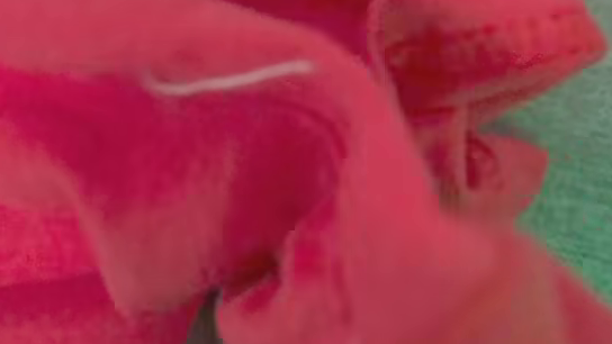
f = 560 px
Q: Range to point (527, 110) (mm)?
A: 81 mm
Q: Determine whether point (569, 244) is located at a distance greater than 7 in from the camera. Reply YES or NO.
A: NO
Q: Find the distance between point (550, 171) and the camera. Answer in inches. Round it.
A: 3 in
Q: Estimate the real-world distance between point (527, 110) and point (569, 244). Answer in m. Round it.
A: 0.02 m
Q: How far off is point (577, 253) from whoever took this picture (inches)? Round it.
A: 3 in
